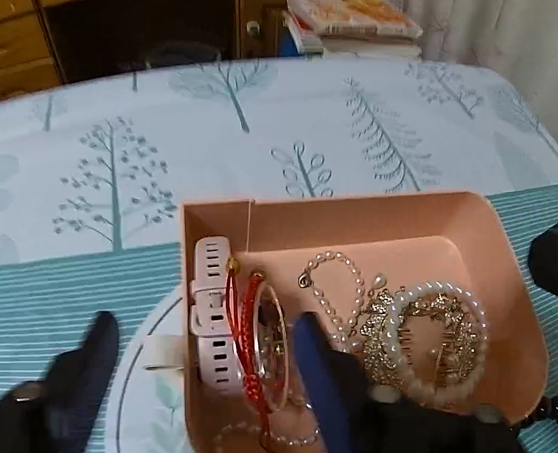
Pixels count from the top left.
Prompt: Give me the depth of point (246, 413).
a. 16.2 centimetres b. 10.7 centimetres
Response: a

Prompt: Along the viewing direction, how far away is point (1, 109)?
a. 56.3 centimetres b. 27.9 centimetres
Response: b

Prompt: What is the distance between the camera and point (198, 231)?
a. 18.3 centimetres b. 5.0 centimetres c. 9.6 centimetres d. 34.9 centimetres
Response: a

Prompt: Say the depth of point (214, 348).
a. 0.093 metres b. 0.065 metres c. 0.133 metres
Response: c

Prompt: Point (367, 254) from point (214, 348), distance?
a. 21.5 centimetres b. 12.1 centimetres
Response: b

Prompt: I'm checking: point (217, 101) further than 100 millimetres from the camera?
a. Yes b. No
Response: a

